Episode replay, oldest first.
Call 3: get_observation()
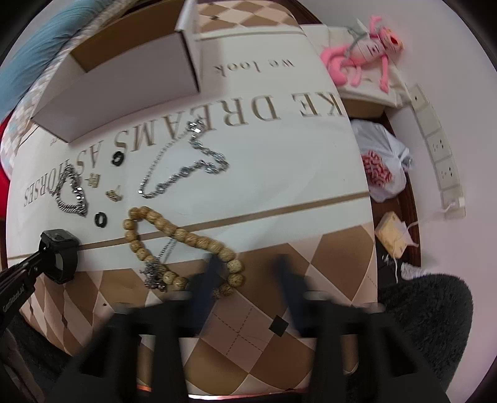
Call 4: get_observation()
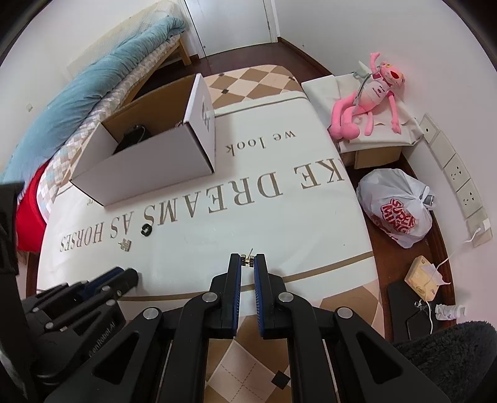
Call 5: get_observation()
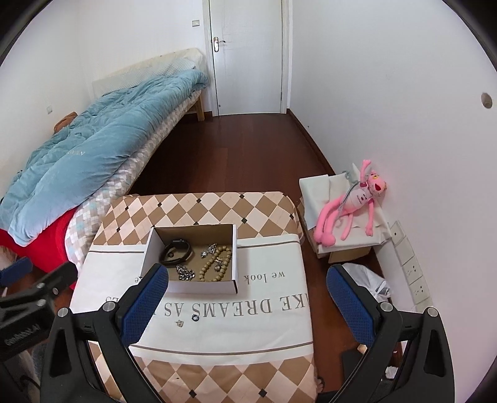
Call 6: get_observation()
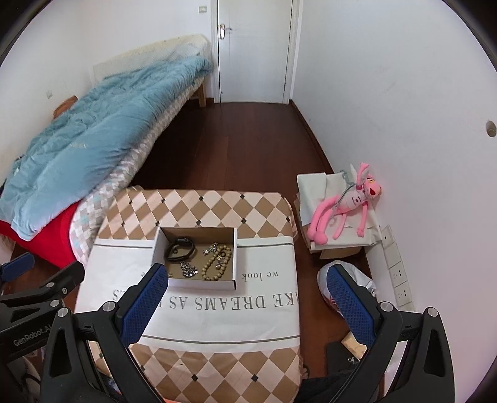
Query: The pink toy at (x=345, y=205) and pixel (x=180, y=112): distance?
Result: About 2010 mm
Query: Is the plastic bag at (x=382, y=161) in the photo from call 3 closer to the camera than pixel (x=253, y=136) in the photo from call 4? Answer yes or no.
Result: No
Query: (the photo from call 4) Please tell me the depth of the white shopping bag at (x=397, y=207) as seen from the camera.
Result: About 396 mm
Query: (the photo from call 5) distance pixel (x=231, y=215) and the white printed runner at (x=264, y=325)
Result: About 277 mm
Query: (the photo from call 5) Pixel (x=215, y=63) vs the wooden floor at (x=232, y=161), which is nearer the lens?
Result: The wooden floor at (x=232, y=161)
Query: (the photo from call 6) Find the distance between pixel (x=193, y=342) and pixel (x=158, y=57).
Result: About 2396 mm
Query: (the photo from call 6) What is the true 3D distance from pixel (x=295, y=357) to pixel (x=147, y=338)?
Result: About 315 mm
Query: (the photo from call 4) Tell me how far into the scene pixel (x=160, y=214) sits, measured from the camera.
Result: About 191 mm
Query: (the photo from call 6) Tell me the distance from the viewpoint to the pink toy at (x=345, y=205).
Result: About 805 mm
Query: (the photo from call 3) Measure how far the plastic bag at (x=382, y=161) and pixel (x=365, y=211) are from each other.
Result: About 415 mm
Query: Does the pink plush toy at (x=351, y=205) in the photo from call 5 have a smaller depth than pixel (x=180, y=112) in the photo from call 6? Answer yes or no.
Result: Yes
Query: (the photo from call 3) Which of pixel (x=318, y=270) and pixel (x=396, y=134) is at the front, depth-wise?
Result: Pixel (x=318, y=270)
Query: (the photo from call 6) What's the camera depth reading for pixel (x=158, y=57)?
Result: About 1416 mm
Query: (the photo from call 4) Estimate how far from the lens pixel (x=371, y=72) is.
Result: About 486 mm
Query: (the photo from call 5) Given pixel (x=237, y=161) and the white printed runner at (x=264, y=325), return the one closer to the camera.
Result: The white printed runner at (x=264, y=325)
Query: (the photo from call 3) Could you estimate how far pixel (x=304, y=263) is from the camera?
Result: About 127 mm
